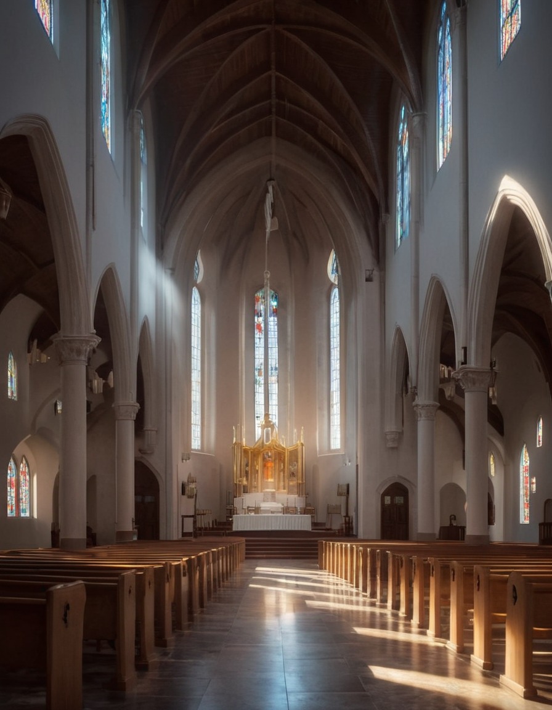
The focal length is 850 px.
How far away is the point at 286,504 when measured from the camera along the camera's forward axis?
118 ft

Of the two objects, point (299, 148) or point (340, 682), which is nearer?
point (340, 682)

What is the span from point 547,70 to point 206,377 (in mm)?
26237

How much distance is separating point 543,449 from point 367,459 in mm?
5967

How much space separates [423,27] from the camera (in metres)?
23.1

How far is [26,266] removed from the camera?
22938 mm

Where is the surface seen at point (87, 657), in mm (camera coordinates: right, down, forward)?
(-1765, 2839, 8016)

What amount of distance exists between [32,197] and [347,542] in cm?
1082

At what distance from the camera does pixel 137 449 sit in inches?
1200

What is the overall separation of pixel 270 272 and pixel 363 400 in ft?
38.6

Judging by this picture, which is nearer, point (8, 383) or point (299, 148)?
point (8, 383)

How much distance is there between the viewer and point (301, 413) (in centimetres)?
3888

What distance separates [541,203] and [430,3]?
35.1 feet

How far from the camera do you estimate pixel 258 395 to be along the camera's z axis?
39.8m

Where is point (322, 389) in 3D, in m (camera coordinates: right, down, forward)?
(2.09, 1.57, 38.47)

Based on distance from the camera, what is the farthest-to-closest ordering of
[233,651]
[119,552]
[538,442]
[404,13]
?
[538,442], [404,13], [119,552], [233,651]

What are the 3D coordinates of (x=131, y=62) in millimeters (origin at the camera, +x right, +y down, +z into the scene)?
(-3966, -8025, 23469)

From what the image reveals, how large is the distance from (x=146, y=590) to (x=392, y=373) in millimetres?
22785

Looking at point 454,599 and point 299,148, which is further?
point 299,148

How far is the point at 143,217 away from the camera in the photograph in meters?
27.5

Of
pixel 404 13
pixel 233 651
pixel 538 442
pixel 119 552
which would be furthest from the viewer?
pixel 538 442

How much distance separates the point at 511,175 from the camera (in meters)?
15.5

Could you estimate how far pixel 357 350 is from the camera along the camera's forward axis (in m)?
31.7
